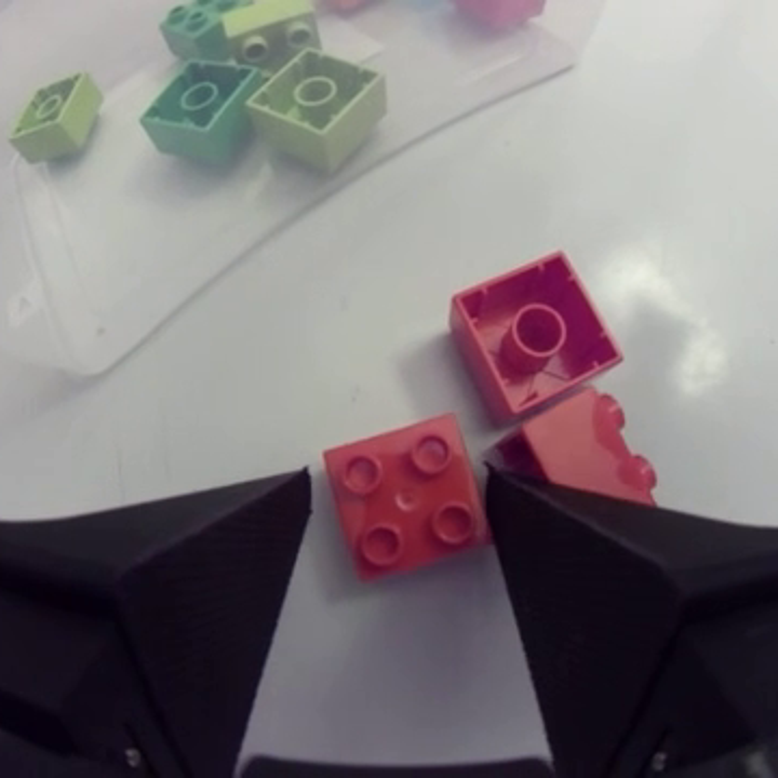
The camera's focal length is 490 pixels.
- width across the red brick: 3.1 cm
